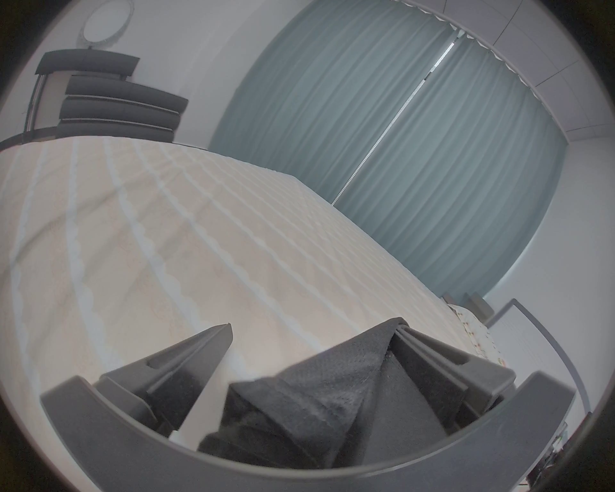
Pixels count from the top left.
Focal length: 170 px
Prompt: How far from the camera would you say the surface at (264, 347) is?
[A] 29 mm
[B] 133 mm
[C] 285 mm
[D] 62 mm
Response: [B]

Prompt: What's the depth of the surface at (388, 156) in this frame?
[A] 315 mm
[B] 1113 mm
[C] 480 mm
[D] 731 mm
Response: [B]

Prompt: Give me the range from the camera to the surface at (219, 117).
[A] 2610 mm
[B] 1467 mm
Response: [B]

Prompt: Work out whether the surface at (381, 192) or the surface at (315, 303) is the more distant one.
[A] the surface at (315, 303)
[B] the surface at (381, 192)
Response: [B]

